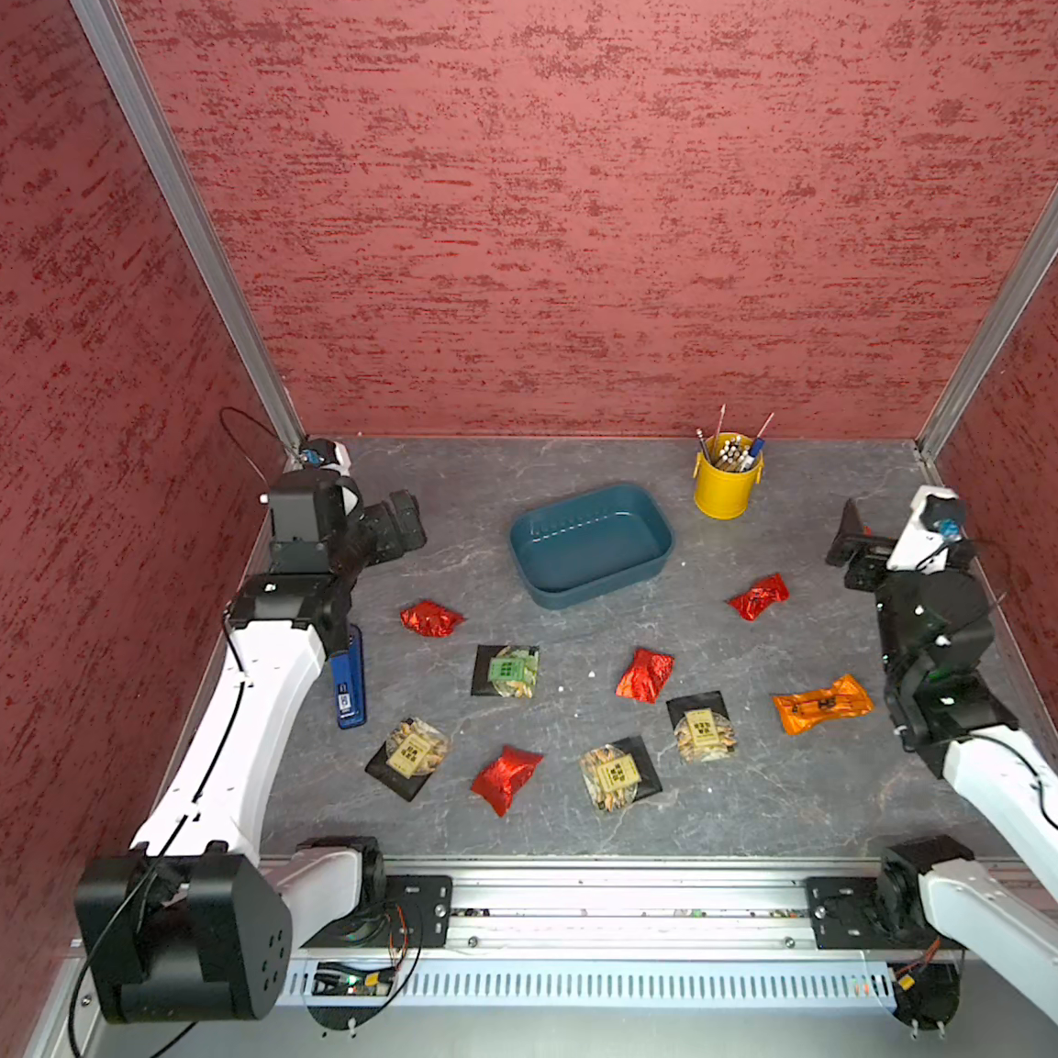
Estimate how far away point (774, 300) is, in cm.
104.3
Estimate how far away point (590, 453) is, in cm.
122.1
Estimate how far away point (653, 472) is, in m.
1.20
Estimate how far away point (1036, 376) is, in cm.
99.2
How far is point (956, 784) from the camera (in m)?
0.57
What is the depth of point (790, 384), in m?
1.19
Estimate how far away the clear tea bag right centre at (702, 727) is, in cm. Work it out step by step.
Physical span: about 8.7 cm
Opposite edges: (693, 694), (712, 760)
Span in pixels = sqrt((712 - 693)^2 + (760 - 694)^2) = 69 px
Focal length: about 660 px
Distance = focal length * physical span / span in pixels = 660 * 8.7 / 69 = 83.2 cm
